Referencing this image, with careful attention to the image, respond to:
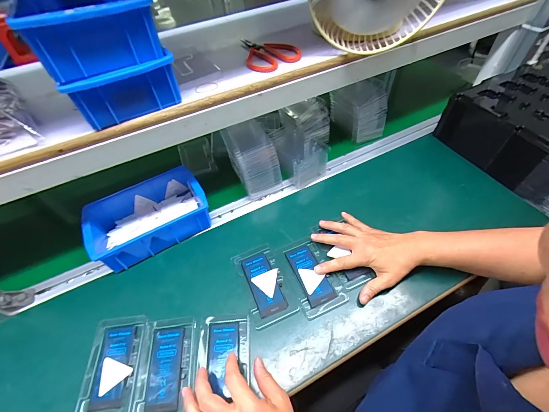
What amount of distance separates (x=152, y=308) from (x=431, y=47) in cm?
68.2

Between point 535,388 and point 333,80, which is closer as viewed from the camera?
point 535,388

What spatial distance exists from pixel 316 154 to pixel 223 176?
8.30 inches

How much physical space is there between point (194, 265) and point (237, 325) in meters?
0.135

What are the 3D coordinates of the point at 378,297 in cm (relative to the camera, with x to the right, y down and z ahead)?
(16.4, 14.3, 43.0)

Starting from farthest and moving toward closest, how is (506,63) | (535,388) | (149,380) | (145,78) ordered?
(506,63) > (149,380) > (145,78) > (535,388)

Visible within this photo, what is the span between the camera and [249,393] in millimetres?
316

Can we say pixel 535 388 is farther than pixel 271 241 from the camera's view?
No

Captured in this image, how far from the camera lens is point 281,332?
40.5 centimetres

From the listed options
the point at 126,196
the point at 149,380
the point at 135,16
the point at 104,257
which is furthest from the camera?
the point at 126,196

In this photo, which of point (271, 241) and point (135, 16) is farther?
point (271, 241)

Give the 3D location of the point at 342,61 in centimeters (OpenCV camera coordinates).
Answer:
(11.3, -23.9, 45.3)

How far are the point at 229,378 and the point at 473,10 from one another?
2.522ft

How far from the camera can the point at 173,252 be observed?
0.498 metres

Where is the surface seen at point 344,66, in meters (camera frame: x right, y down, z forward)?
(0.117, -0.234, 0.459)

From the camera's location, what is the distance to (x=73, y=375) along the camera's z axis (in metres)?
0.382

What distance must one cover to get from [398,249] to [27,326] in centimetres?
59.5

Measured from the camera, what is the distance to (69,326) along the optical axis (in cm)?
42.9

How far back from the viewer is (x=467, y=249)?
1.329 ft

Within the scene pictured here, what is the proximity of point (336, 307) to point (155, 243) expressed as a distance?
322 mm

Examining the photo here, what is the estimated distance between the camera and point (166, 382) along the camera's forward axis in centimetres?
36.7

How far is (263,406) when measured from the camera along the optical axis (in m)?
0.312

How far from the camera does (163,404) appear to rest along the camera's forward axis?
0.354 m
